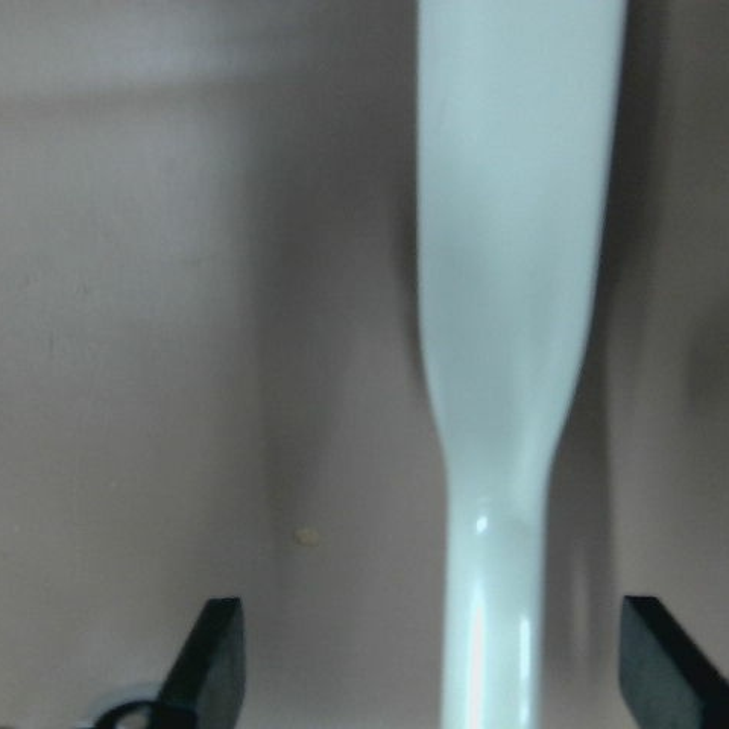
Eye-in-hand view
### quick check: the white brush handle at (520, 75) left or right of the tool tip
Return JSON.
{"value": "right"}

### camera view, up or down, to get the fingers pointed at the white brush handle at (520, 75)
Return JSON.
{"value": "up"}

